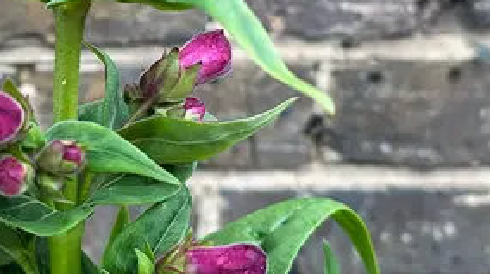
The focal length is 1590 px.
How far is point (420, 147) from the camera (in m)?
1.00
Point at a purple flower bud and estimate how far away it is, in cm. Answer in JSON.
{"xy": [216, 267], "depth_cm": 53.7}
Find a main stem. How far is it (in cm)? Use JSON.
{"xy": [64, 105], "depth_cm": 54.8}
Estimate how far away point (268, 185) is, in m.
1.01
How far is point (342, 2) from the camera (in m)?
0.99
